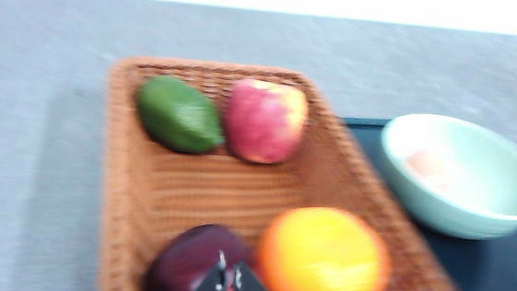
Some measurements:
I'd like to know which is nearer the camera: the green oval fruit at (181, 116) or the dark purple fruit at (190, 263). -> the dark purple fruit
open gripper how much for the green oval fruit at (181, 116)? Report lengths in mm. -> 57 mm
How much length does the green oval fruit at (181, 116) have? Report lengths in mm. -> 84 mm
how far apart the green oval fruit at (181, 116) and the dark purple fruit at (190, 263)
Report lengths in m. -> 0.160 m
